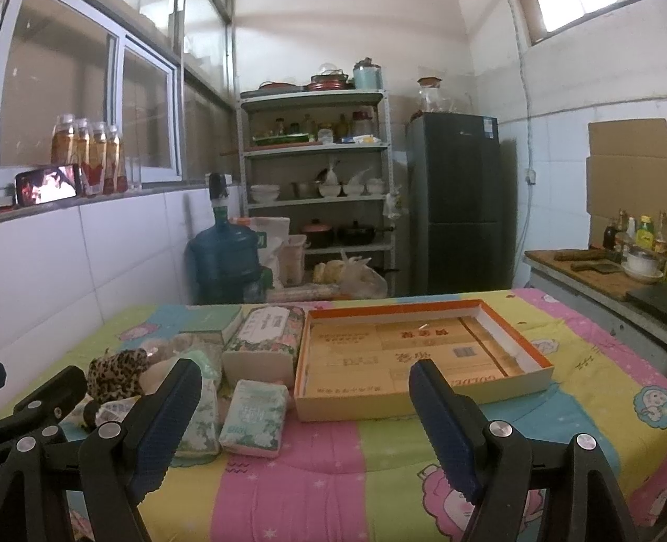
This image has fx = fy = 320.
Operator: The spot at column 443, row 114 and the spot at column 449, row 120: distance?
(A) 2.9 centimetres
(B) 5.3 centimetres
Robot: (B)
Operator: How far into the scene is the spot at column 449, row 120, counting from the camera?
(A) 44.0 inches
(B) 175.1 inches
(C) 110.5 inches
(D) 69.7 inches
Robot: (D)
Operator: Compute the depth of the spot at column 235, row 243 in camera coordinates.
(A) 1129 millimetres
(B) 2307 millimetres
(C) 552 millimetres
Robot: (A)
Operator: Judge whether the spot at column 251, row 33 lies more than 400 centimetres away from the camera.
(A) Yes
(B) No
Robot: (B)
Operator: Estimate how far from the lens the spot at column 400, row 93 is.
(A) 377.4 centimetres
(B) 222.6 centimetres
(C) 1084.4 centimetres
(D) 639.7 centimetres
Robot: (B)
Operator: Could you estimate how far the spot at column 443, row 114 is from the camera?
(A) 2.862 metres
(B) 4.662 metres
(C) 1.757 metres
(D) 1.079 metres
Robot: (C)
